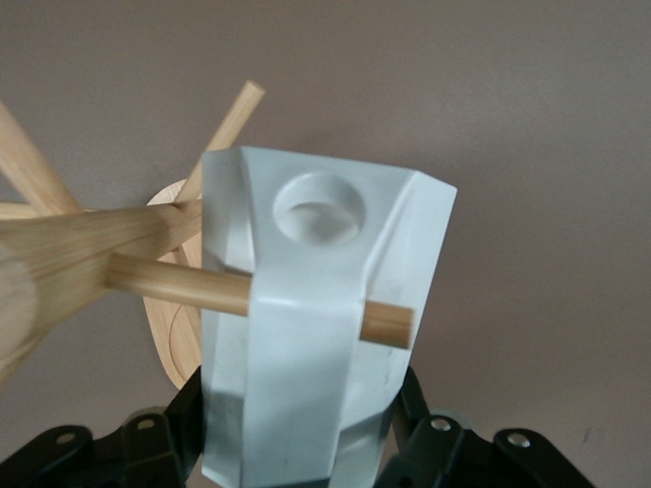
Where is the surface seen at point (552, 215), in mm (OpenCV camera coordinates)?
(237, -35, 415)

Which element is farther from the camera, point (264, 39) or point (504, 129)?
point (504, 129)

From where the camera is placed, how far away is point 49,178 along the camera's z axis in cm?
10.1

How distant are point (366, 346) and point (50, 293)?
0.278 feet

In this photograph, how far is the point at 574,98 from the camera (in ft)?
1.314

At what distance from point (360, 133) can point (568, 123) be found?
222 millimetres

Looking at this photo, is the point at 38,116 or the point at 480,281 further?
the point at 480,281

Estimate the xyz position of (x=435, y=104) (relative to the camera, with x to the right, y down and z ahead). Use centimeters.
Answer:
(10.3, -13.8, 37.6)

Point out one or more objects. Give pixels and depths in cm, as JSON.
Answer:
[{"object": "cup", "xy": [304, 336], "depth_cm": 10.2}, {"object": "peg", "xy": [182, 287], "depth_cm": 9.7}]

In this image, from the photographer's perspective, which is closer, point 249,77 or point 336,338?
point 336,338

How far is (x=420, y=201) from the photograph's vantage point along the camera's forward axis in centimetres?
12.2

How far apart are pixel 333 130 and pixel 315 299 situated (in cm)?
29.0

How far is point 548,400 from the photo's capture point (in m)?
0.447

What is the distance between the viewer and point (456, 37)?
37.0 centimetres

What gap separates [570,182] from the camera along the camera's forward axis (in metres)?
0.413

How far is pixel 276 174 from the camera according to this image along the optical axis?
0.115 metres

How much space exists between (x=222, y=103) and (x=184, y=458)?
0.297 metres

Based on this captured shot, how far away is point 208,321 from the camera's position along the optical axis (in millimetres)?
128
